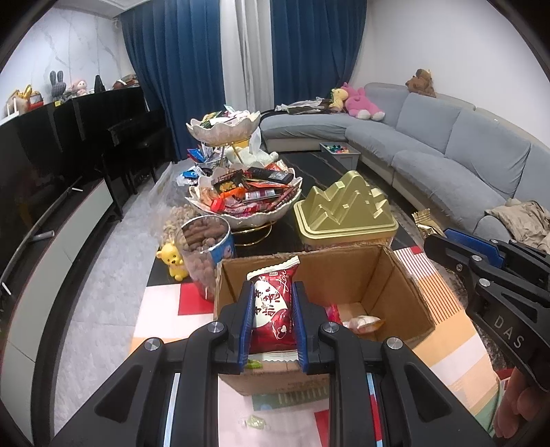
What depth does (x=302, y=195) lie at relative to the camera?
2.192 feet

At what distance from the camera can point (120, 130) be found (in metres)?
1.137

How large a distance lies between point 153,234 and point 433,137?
1.940 meters

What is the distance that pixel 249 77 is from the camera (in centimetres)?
189.7

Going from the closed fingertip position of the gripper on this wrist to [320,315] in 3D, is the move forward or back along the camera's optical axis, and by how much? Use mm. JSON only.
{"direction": "back", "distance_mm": 45}

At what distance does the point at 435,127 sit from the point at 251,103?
6.321ft

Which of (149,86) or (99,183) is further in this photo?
(149,86)

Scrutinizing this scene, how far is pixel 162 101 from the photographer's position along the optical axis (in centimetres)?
187.8

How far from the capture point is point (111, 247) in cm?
115.2

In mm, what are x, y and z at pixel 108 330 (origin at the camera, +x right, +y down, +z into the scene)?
(-773, 457, 695)

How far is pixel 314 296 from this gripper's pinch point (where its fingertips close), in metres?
0.211

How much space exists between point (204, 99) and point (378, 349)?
8.564 feet

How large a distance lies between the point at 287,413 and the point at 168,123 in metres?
2.722

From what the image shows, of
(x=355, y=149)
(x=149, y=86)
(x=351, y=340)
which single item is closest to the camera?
(x=351, y=340)

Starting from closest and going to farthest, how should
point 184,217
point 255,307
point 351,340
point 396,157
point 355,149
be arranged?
point 351,340 < point 255,307 < point 184,217 < point 396,157 < point 355,149

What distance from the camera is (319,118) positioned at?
169.7 cm

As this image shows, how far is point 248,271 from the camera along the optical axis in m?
0.272

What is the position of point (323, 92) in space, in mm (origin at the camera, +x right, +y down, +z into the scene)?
(635, -1759, 2153)

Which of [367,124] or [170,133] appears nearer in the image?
[367,124]

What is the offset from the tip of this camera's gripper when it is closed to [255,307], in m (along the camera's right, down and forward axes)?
(-0.009, 0.003, -0.027)

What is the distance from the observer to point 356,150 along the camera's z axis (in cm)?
157.6

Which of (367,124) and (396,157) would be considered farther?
(367,124)

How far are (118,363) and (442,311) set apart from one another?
1.101 m

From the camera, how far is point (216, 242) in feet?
1.194

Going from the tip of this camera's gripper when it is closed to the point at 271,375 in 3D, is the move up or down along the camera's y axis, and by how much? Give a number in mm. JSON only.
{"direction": "down", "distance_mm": 90}

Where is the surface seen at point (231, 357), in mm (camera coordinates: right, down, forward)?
(-15, 44, 65)

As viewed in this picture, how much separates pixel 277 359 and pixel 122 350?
3.116ft
